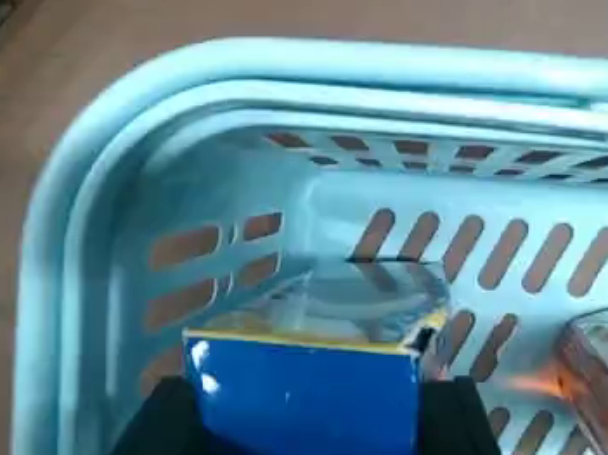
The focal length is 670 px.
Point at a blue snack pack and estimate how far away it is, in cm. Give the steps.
Position in the image: (307, 374)
Opposite edges: (202, 415), (417, 422)
Apparent span = √((417 − 202)² + (422 − 415)²) = 215 px
Actual span ≈ 4.0 cm
Distance = focal length × actual span / apparent span = 670 × 4.0 / 215 = 12.5 cm
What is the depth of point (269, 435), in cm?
12.5
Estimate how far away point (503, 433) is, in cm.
33.4
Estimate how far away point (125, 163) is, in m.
0.17
